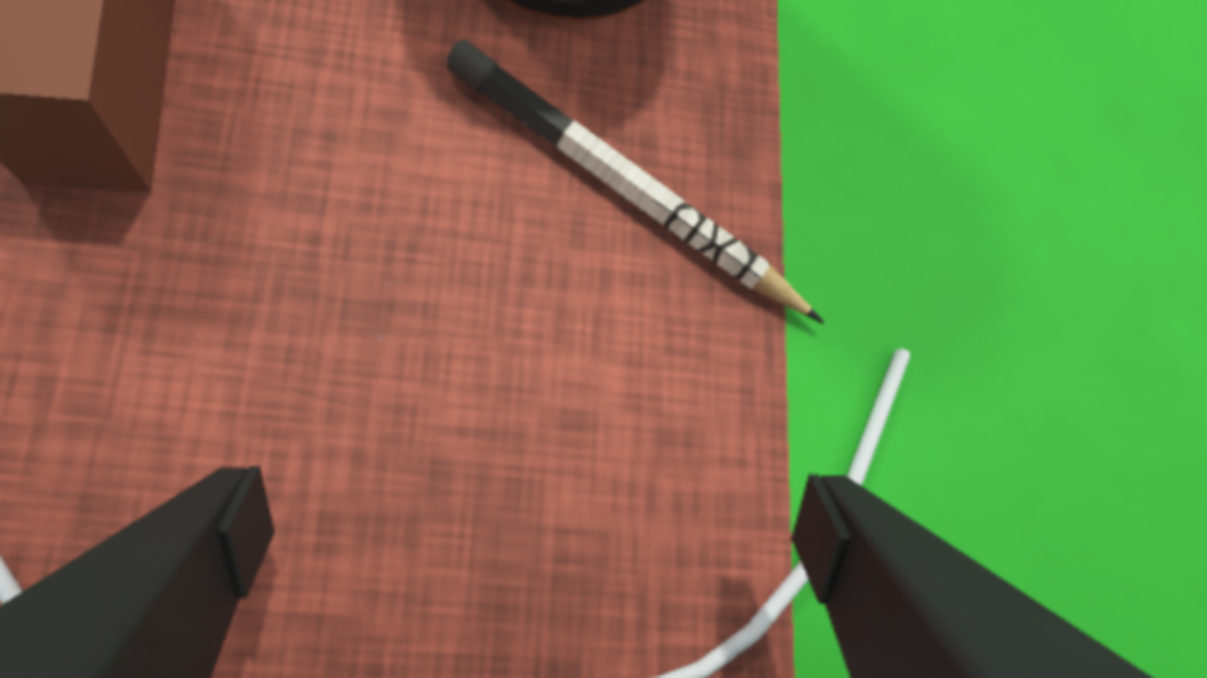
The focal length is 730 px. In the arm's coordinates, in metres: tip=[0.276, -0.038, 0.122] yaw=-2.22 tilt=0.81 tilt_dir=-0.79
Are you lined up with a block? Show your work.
Block: at (61, 8)
Where the gripper would land, going straight down: (515, 513)
Gap right in the image ≈ -0.101 m
Gap up in the image ≈ 0.097 m
Image right, in the arm's axes = (cos(yaw), sin(yaw)) = (cos(-2.22), sin(-2.22)) = (-0.605, -0.797)
Image up, in the arm's axes = (-sin(yaw), cos(yaw)) = (0.797, -0.605)
Move = gap right * image right + gap up * image up = -0.101 * (-0.605, -0.797) + 0.097 * (0.797, -0.605) = (0.138, 0.022) m
New position = tip + move = (0.276, -0.038) + (0.138, 0.022) = (0.414, -0.016) m
Distance to move = sqrt(0.138^2 + 0.022^2) = 0.140 m
Lined up (within 0.02 m)? 0.140 >= 0.02, so no
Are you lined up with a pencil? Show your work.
Pencil: at (621, 176)
Where the gripper would land, going straight down: (515, 513)
Gap right in the image ≈ 0.025 m
Gap up in the image ≈ 0.089 m
Image right, in the arm's axes = (cos(yaw), sin(yaw)) = (cos(-2.22), sin(-2.22)) = (-0.605, -0.797)
Image up, in the arm's axes = (-sin(yaw), cos(yaw)) = (0.797, -0.605)
Move = gap right * image right + gap up * image up = 0.025 * (-0.605, -0.797) + 0.089 * (0.797, -0.605) = (0.056, -0.074) m
New position = tip + move = (0.276, -0.038) + (0.056, -0.074) = (0.332, -0.112) m
Distance to move = sqrt(0.056^2 + (-0.074)^2) = 0.093 m
Lined up (within 0.02 m)? 0.093 >= 0.02, so no
